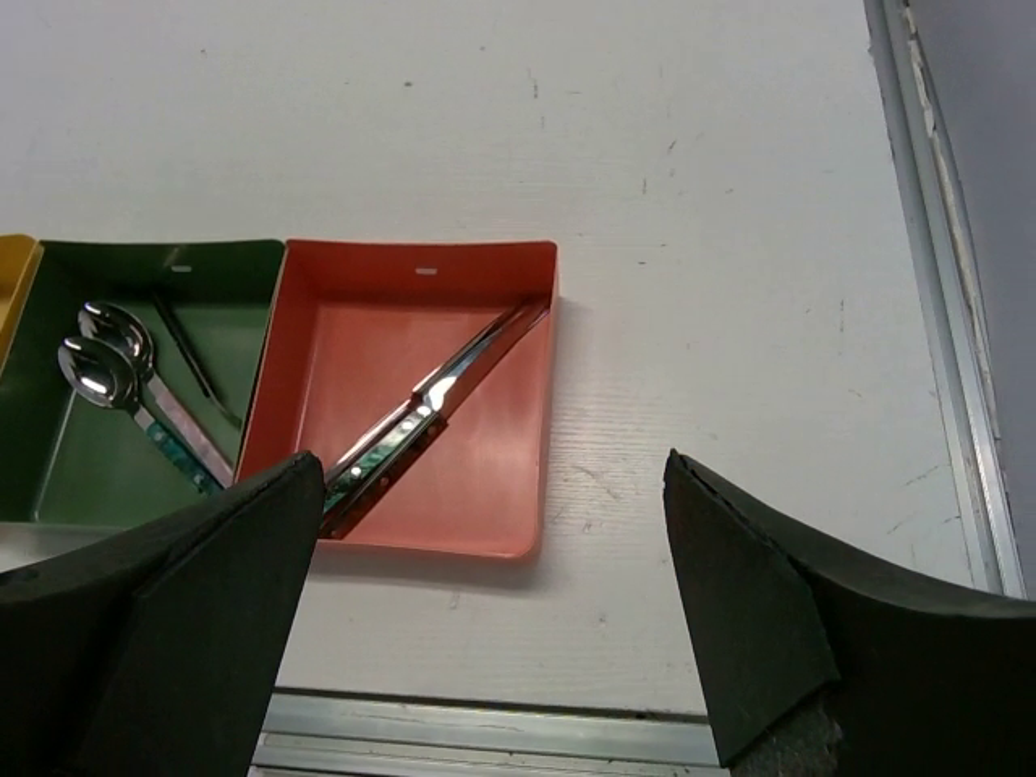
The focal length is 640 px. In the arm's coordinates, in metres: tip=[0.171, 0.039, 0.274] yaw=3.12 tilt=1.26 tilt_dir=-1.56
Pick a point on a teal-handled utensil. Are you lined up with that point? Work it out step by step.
Teal-handled utensil: at (102, 376)
Going straight down, the gripper lands at: (553, 580)
Gap right in the picture ≈ -0.321 m
Gap up in the picture ≈ 0.139 m
Picture right, in the arm's axes = (cos(yaw), sin(yaw)) = (cos(3.12), sin(3.12)) = (-1.000, 0.022)
Picture up, in the arm's axes = (-sin(yaw), cos(yaw)) = (-0.022, -1.000)
Move = gap right × picture right + gap up × picture up = -0.321 × (-1.000, 0.022) + 0.139 × (-0.022, -1.000) = (0.318, -0.146) m
Goal = tip + move = (0.171, 0.039) + (0.318, -0.146) = (0.489, -0.107) m
Length of the move = √(0.318² + (-0.146)²) = 0.350 m
Lined up (within 0.02 m)? 0.350 ≥ 0.02, so no
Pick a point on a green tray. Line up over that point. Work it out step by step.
Green tray: at (81, 465)
Going straight down, the gripper lands at: (553, 580)
Gap right in the picture ≈ -0.339 m
Gap up in the picture ≈ 0.080 m
Picture right, in the arm's axes = (cos(yaw), sin(yaw)) = (cos(3.12), sin(3.12)) = (-1.000, 0.022)
Picture up, in the arm's axes = (-sin(yaw), cos(yaw)) = (-0.022, -1.000)
Move = gap right × picture right + gap up × picture up = -0.339 × (-1.000, 0.022) + 0.080 × (-0.022, -1.000) = (0.337, -0.087) m
Goal = tip + move = (0.171, 0.039) + (0.337, -0.087) = (0.508, -0.048) m
Length of the move = √(0.337² + (-0.087)²) = 0.348 m
Lined up before moving (within 0.02 m)? 0.348 ≥ 0.02, so no
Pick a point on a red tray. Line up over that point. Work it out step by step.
Red tray: at (368, 316)
Going straight down, the gripper lands at: (553, 580)
Gap right in the picture ≈ -0.135 m
Gap up in the picture ≈ 0.189 m
Picture right, in the arm's axes = (cos(yaw), sin(yaw)) = (cos(3.12), sin(3.12)) = (-1.000, 0.022)
Picture up, in the arm's axes = (-sin(yaw), cos(yaw)) = (-0.022, -1.000)
Move = gap right × picture right + gap up × picture up = -0.135 × (-1.000, 0.022) + 0.189 × (-0.022, -1.000) = (0.131, -0.192) m
Goal = tip + move = (0.171, 0.039) + (0.131, -0.192) = (0.302, -0.153) m
Length of the move = √(0.131² + (-0.192)²) = 0.232 m
Lined up before moving (within 0.02 m)? 0.232 ≥ 0.02, so no
